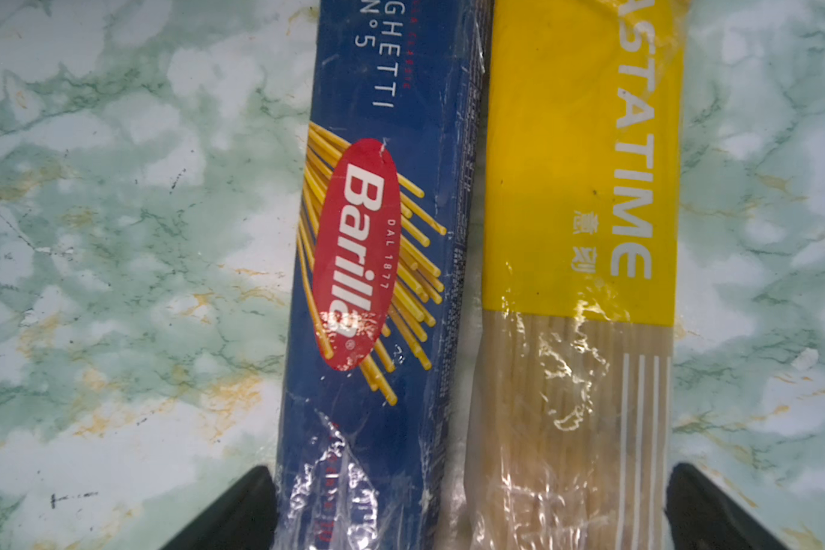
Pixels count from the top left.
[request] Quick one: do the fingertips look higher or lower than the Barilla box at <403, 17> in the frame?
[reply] lower
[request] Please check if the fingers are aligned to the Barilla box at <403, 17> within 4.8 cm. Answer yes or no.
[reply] no
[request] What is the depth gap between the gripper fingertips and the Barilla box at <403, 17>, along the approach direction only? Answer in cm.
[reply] 12.9 cm
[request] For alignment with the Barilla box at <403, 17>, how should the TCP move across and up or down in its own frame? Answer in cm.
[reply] 2.5 cm to the left, 9.5 cm up
